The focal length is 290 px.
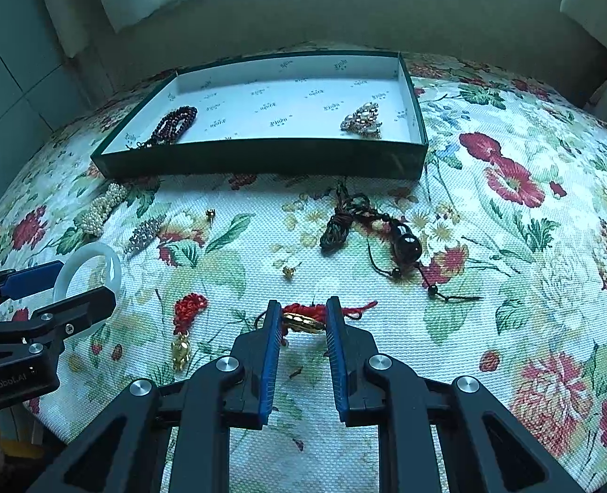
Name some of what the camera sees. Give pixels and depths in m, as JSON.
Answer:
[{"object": "gold charm", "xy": [304, 322], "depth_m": 0.129}, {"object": "black bead", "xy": [403, 243], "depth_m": 0.164}]

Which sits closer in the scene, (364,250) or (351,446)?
(351,446)

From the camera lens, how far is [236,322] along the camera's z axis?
0.163 m

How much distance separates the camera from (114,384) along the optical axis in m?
0.143

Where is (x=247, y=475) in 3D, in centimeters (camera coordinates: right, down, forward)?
(-2.9, 11.8, 11.1)

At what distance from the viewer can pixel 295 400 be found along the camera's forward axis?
0.133 metres

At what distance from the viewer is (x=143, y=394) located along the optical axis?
2.47 inches

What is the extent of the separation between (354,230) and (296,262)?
0.145 feet

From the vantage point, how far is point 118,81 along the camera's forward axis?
0.602 m

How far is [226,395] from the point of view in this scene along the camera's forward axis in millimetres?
70

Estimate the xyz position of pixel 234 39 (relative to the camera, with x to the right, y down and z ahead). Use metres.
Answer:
(-0.154, -0.459, 0.507)

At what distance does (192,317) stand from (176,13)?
683 millimetres

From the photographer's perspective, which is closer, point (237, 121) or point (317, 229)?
point (317, 229)

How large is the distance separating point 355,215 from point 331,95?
18.4cm

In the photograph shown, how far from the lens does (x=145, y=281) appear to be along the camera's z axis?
0.611 ft

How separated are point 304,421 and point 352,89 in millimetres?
329

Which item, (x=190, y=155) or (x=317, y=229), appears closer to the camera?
(x=317, y=229)

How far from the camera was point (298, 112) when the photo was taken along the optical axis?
0.282 m
